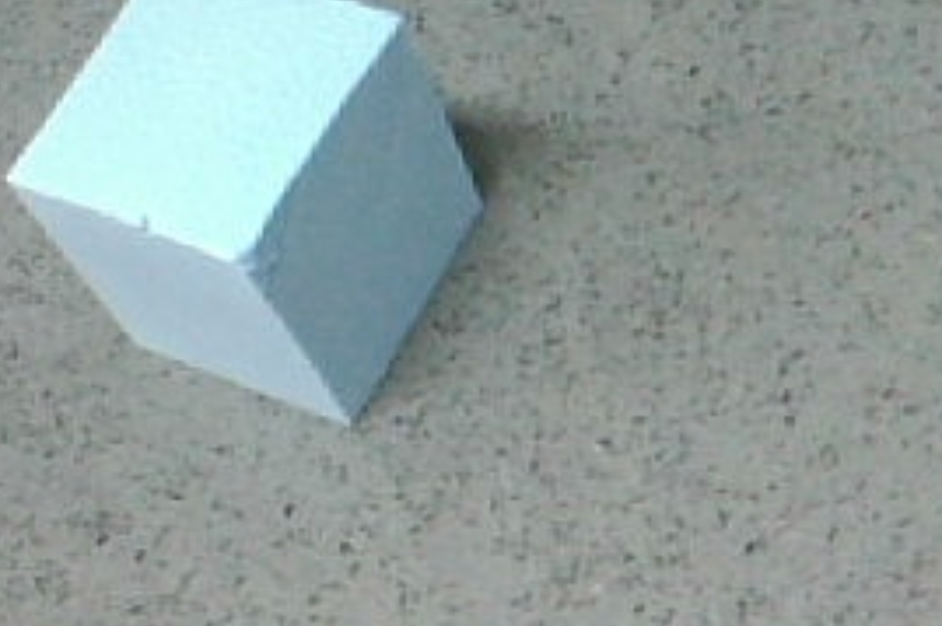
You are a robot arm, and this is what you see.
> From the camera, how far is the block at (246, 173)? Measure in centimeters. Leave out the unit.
31.6
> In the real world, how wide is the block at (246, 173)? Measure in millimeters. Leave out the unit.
83
